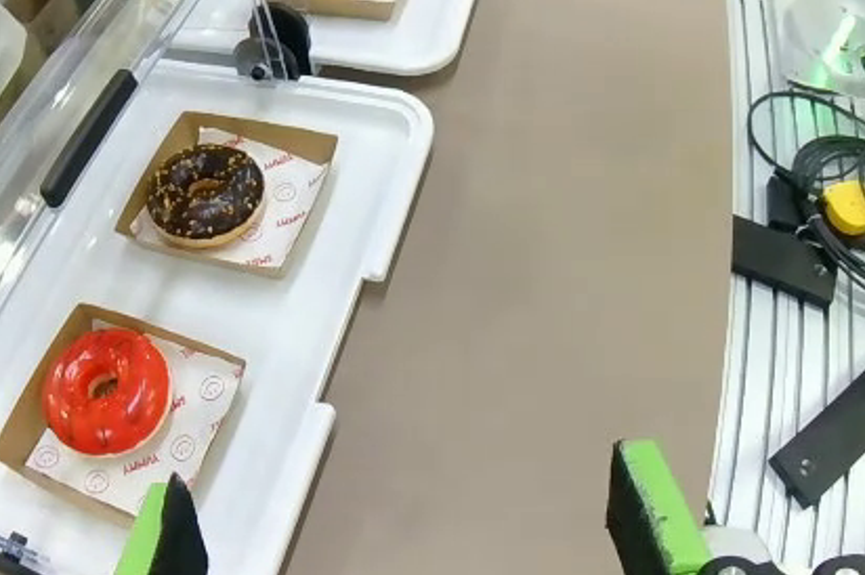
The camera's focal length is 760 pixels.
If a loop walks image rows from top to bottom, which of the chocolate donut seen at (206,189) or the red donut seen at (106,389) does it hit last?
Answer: the red donut
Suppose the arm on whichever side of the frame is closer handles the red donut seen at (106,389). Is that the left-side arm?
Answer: yes
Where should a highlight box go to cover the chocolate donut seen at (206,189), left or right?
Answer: left
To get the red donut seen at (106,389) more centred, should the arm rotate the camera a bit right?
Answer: no
